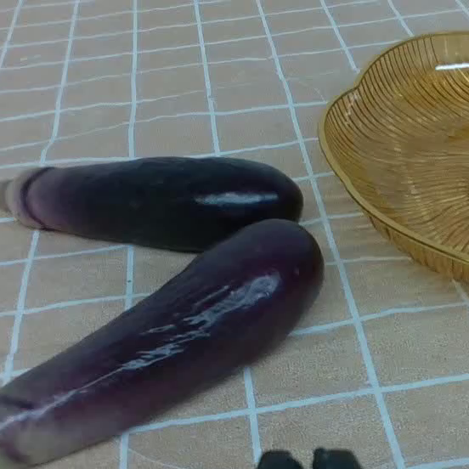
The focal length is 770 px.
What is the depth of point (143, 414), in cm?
27.2
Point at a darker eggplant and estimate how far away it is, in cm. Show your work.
Pixel: (159, 202)
Opposite edges: (147, 157), (147, 246)
Size in pixels = 246 - 157 = 89 px
Physical size ≈ 4.1 cm
Distance = focal length × physical size / size in pixels = 770 × 4.1 / 89 = 35.5 cm
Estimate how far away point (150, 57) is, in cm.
52.9
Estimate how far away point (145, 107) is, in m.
0.472
